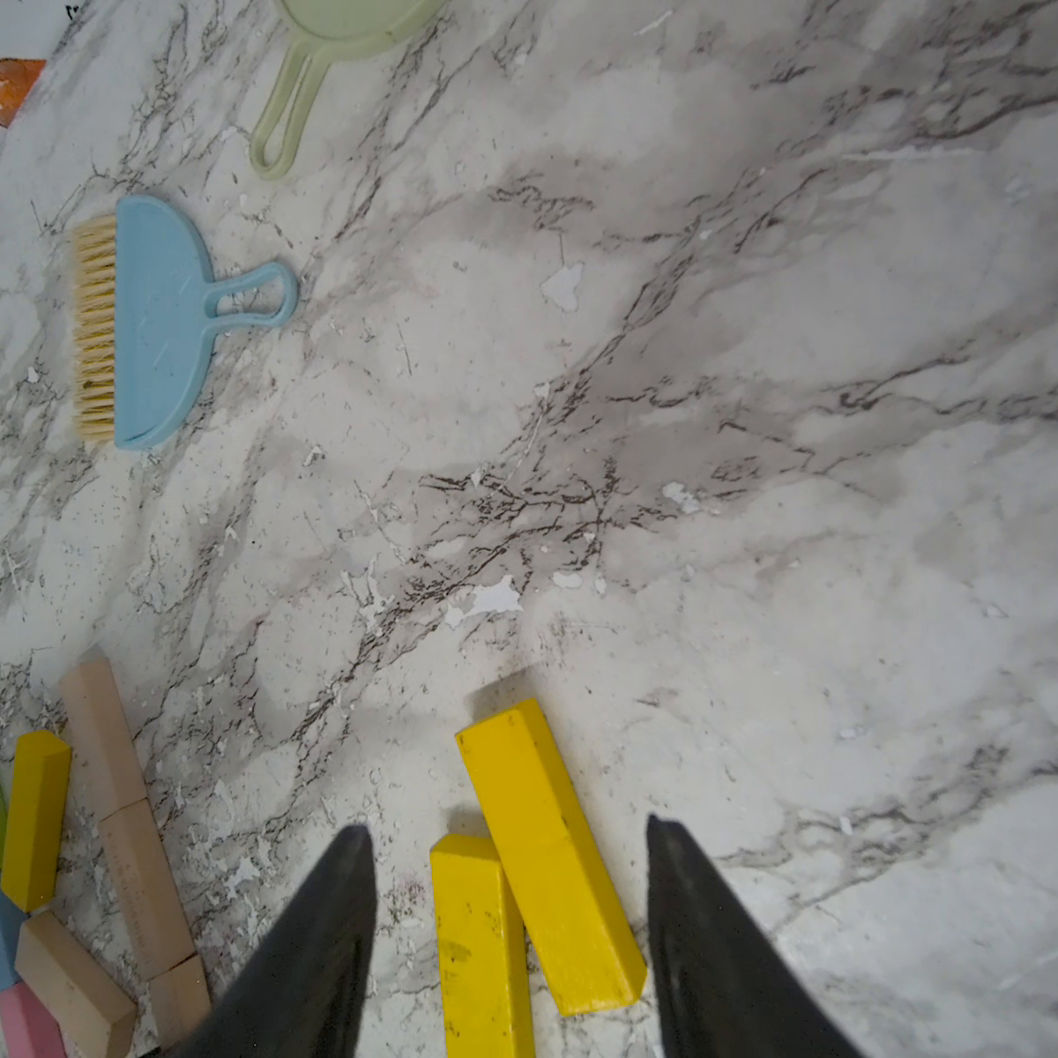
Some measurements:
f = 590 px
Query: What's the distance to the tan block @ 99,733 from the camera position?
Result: 308mm
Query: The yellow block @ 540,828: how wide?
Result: 32mm
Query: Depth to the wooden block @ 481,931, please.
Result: 208mm
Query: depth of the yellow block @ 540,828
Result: 199mm
